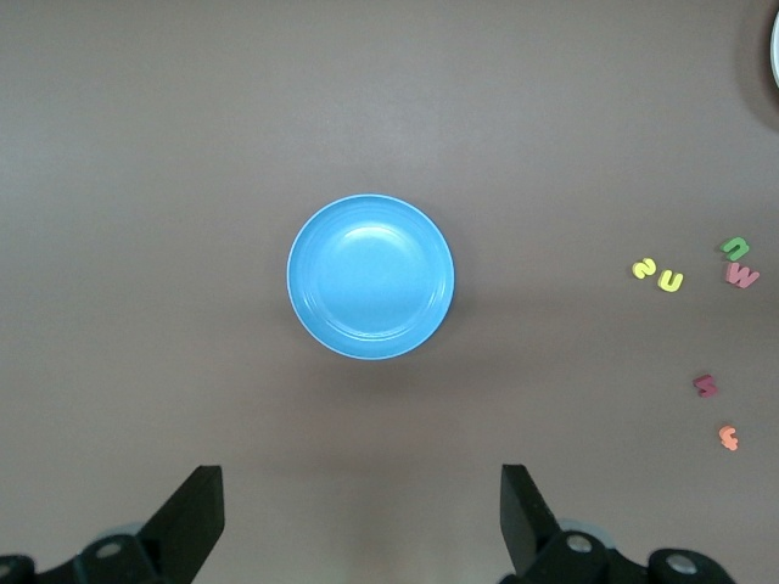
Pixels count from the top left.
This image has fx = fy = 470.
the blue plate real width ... 20 centimeters
